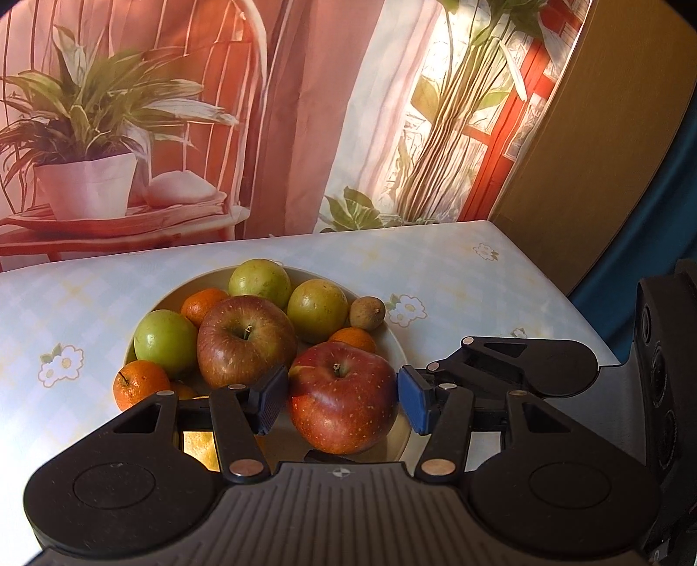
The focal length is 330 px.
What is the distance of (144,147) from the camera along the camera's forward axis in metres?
0.286

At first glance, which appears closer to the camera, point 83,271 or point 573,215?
point 83,271

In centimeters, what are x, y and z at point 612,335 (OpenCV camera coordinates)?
(62.4, 9.5, 54.9)

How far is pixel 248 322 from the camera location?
0.179m

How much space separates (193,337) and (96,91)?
11.13 inches

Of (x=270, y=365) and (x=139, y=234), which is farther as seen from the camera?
(x=139, y=234)

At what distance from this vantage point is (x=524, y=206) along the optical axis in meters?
0.597

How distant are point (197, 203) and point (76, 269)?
0.177 m

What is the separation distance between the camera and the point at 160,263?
0.274 m

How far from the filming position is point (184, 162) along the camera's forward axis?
32.2cm

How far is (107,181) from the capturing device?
0.945 feet

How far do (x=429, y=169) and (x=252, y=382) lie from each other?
0.456 metres

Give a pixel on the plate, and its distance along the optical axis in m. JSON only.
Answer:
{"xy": [394, 343], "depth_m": 0.241}

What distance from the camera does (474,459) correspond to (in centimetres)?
20.5

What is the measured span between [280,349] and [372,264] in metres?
0.187

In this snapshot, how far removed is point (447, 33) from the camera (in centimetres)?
31.1

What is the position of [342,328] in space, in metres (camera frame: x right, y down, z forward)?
(0.001, 0.025, 0.229)
